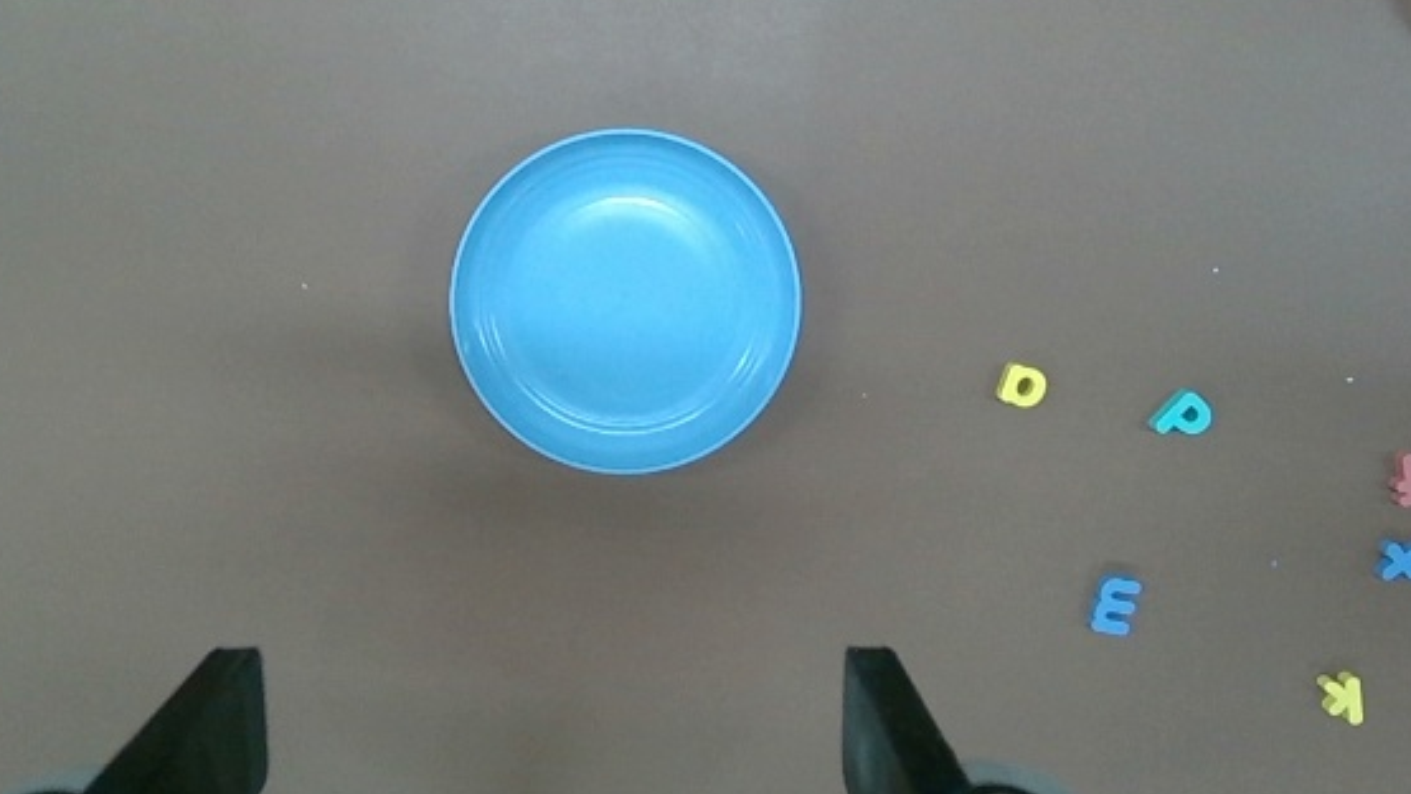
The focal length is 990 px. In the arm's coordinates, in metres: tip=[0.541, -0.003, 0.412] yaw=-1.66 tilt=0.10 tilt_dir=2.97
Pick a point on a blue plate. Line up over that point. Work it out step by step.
Blue plate: at (625, 300)
Spot straight below the gripper: (607, 272)
Error right in the image: about 0.010 m
Error up in the image: about -0.016 m
Image right, in the arm's axes = (cos(yaw), sin(yaw)) = (cos(-1.66), sin(-1.66)) = (-0.089, -0.996)
Image up, in the arm's axes = (-sin(yaw), cos(yaw)) = (0.996, -0.089)
Move = error right * image right + error up * image up = 0.010 * (-0.089, -0.996) + (-0.016) * (0.996, -0.089) = (-0.017, -0.009) m
New position = tip + move = (0.541, -0.003) + (-0.017, -0.009) = (0.524, -0.012) m
Distance to move = sqrt((-0.017)^2 + (-0.009)^2) = 0.019 m
Lined up before moving (within 0.02 m)? 0.019 < 0.02, so yes
